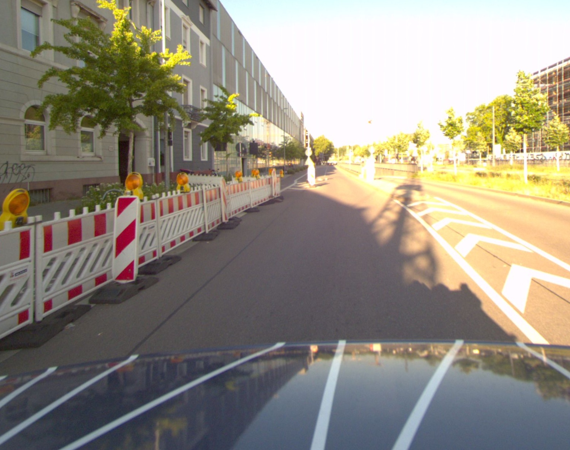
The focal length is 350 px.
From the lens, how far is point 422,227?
8287mm

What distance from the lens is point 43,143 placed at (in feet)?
46.1

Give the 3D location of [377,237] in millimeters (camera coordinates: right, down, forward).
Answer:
(2058, 279, 7455)

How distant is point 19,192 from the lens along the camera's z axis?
13.0m

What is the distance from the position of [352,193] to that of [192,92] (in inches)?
612

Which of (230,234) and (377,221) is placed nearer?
(230,234)

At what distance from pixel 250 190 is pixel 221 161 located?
76.2 ft

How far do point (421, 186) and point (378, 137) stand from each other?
4617cm

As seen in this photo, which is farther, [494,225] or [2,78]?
[2,78]

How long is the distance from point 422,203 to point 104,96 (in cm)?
1142

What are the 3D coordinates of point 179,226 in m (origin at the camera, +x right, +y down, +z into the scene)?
(-1.82, -0.01, 6.80)

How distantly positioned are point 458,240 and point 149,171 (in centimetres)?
1838

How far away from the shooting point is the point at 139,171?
2098 cm

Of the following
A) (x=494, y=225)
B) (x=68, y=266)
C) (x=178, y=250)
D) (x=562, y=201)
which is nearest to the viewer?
(x=68, y=266)

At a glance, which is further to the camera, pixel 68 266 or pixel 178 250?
pixel 178 250

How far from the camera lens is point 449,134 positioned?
24921mm

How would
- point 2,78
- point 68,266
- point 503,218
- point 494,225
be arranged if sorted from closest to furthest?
1. point 68,266
2. point 494,225
3. point 503,218
4. point 2,78

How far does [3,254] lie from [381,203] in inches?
454

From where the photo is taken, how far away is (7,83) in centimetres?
1217

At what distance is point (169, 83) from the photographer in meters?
11.4

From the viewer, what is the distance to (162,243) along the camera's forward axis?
20.1ft

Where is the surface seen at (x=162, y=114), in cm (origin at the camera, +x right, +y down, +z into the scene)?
(-412, -386, 1244)

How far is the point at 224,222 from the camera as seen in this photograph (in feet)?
29.3
